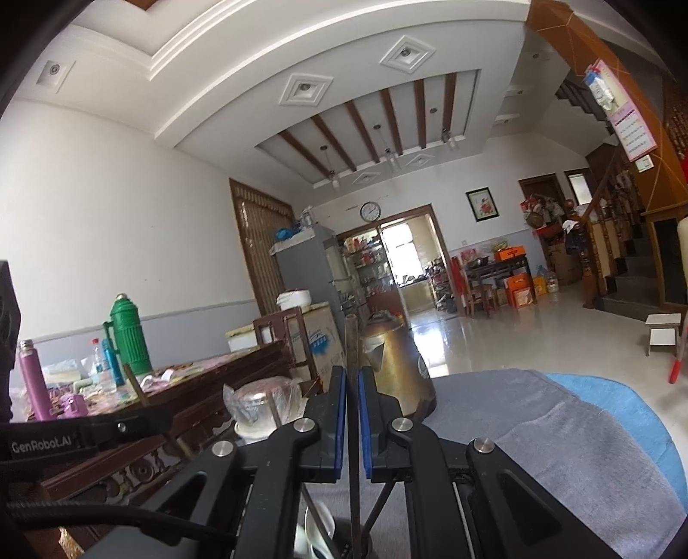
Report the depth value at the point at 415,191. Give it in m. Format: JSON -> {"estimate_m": 4.202}
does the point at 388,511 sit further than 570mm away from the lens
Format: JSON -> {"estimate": false}
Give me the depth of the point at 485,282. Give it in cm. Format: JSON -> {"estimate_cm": 377.3}
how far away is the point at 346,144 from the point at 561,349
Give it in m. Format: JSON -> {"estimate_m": 3.280}
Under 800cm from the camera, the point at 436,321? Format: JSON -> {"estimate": true}
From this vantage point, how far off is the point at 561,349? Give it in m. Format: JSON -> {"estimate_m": 1.550}
